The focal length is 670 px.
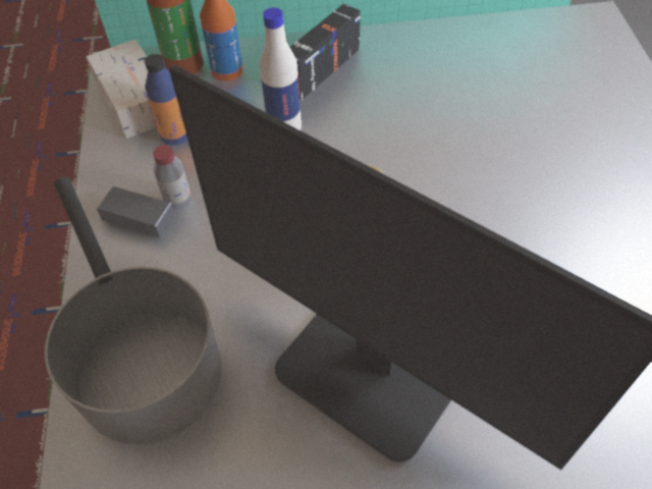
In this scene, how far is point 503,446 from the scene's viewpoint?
2.786ft

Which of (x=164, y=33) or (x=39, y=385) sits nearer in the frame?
(x=164, y=33)

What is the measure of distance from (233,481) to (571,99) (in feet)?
2.862

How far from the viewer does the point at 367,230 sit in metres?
0.660

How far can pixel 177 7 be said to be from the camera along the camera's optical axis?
115.9 cm

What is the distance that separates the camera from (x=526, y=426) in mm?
734

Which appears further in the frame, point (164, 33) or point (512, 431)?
point (164, 33)

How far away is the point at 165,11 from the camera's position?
115.8 cm

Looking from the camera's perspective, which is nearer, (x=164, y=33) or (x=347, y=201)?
(x=347, y=201)

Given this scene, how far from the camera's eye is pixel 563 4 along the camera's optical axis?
1.601m

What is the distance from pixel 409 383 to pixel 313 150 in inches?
15.75

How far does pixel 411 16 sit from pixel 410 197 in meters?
1.117

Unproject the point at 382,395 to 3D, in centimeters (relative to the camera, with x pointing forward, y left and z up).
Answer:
(88.2, -7.4, -19.8)

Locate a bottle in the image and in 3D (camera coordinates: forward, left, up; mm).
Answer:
(171, 177), at (1024, 235, 101)

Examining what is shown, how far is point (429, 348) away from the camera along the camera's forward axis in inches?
29.52

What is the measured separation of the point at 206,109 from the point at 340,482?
47.3cm

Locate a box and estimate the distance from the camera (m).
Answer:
[326,47], 1.206 m

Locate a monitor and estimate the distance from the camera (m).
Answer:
(406,292), 0.695 m

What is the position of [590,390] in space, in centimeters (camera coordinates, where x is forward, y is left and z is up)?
(61.1, -24.0, -13.2)

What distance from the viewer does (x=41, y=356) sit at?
182.3 cm
